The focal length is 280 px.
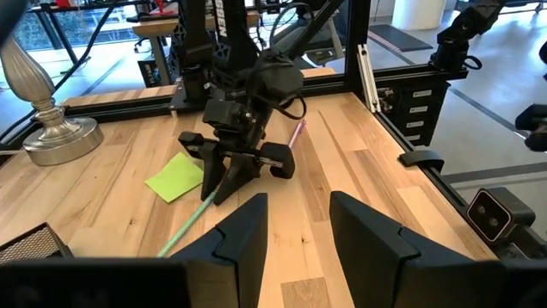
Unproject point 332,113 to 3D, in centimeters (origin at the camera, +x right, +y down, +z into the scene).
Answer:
(12.3, -8.4, 58.2)

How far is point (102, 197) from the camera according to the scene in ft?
1.391

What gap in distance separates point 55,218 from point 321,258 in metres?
0.376

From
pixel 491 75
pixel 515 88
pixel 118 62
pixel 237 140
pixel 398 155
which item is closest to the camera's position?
pixel 237 140

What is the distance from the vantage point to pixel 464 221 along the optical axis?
331 mm

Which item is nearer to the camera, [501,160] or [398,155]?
[398,155]

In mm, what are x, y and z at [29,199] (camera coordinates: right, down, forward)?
(-383, 71, 435)

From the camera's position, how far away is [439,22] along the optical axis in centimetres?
428.9

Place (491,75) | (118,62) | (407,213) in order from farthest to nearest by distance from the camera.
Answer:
(118,62) > (491,75) > (407,213)

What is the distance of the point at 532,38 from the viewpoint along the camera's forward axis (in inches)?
150.51

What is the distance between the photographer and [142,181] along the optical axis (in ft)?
1.469

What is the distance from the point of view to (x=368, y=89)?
0.589 metres

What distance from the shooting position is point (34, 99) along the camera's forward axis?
488mm

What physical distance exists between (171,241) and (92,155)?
0.994 feet

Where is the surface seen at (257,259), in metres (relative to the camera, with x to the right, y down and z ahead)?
(-0.005, 0.031, 0.081)

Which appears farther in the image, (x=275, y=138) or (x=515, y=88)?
(x=515, y=88)

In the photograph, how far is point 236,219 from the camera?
7.9cm

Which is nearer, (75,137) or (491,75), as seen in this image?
(75,137)

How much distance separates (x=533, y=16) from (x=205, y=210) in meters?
6.687

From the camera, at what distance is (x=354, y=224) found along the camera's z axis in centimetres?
8.0

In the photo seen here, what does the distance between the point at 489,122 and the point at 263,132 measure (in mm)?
2460

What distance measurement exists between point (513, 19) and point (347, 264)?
6561 mm

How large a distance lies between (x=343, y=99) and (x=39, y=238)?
577 millimetres
